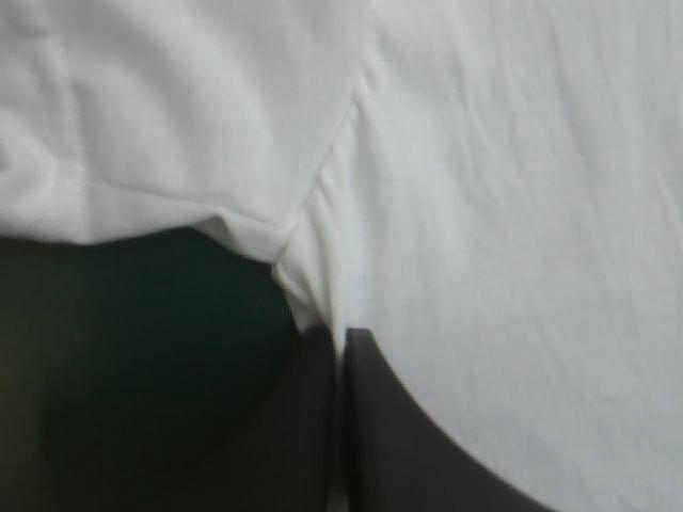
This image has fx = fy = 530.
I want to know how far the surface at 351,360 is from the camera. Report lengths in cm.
That's 10.1 centimeters.
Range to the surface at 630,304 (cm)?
About 13.4 centimeters.
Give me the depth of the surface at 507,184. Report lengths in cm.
12.9 centimeters or so.
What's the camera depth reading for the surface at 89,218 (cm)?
About 11.2 centimeters from the camera.
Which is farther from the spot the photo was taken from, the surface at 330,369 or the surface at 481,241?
Looks like the surface at 481,241.
